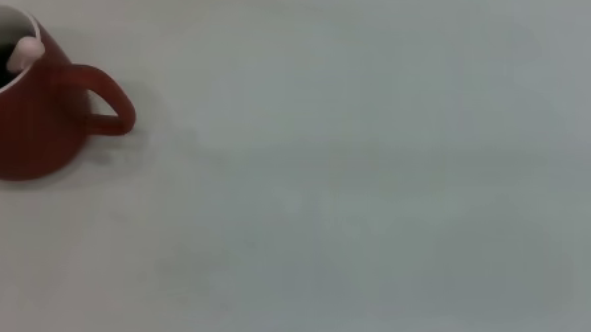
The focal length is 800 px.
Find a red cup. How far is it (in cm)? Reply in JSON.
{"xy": [15, 111], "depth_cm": 50.2}
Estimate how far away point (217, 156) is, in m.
0.558
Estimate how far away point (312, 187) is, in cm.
54.6
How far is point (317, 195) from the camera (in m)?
0.543
